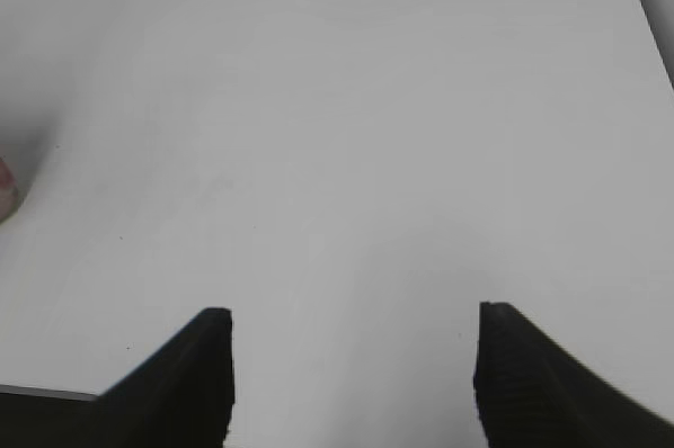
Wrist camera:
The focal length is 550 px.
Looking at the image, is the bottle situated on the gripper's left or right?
Left
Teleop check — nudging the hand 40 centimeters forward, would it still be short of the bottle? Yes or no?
No
